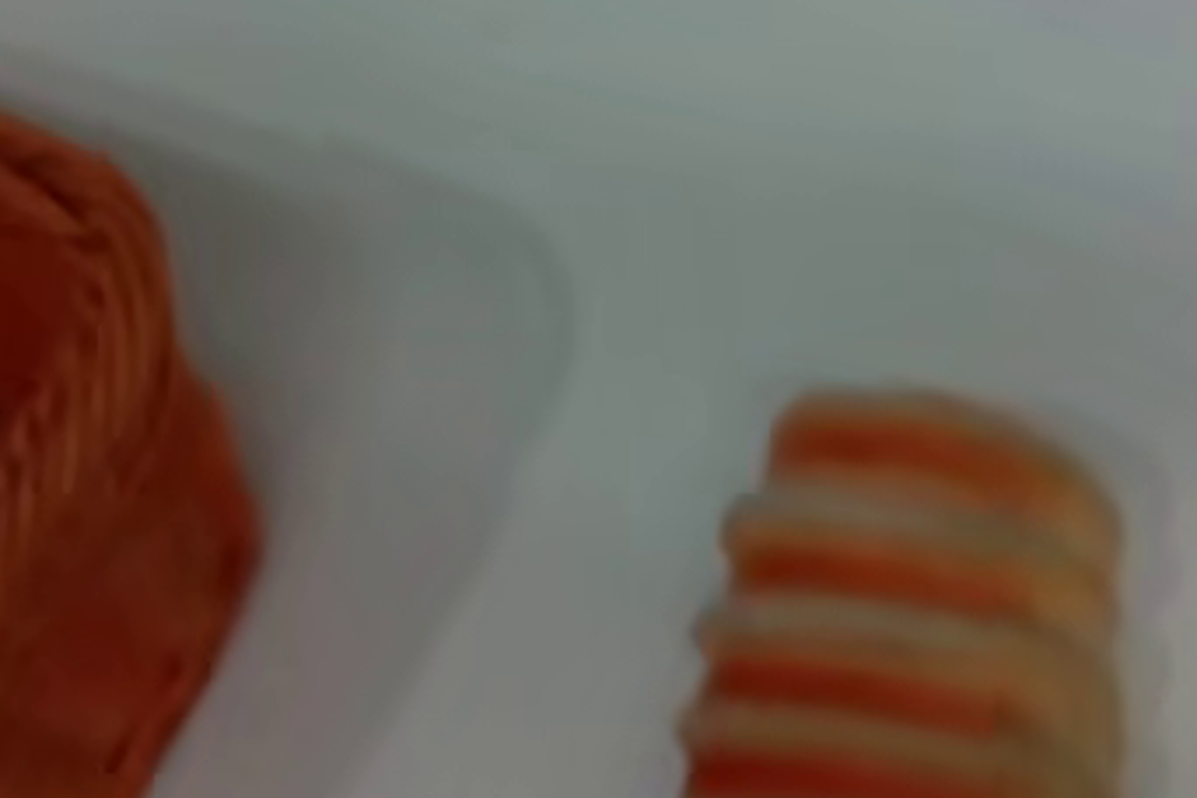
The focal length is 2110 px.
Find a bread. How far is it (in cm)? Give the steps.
Pixel: (915, 743)
Edges: (684, 721), (1121, 727)
Size in the image = √((1121 − 684)² + (727 − 721)²) = 437 px
Actual size ≈ 6.3 cm
Distance = focal length × actual size ÷ size in the image = 2110 × 6.3 ÷ 437 = 30.4 cm
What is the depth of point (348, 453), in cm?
40.5
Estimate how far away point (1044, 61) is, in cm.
37.6
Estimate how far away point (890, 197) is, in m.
0.377
